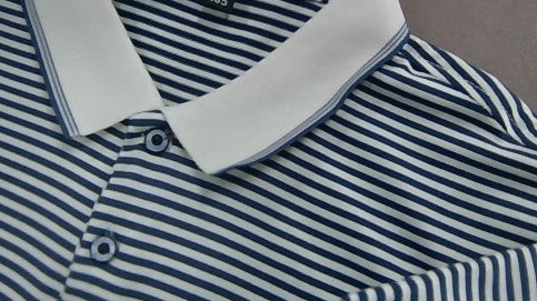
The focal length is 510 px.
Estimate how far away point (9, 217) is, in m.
0.22
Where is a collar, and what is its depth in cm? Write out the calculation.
Pixel: (99, 83)
Opposite edges: (27, 17), (366, 75)
Span in the image = sqrt((366 - 27)^2 + (75 - 17)^2) = 344 px
Real span: about 16.4 cm
Depth = focal length * real span / span in the image = 510 * 16.4 / 344 = 24.3 cm
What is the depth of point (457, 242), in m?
0.21
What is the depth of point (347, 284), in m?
0.21
